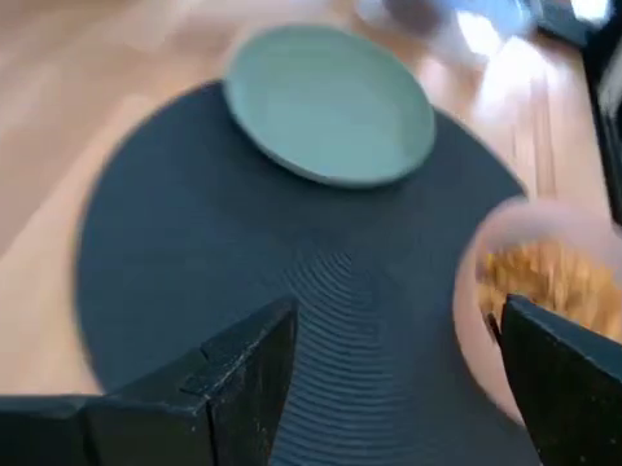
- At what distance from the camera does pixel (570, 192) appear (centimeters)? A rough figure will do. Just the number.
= 42
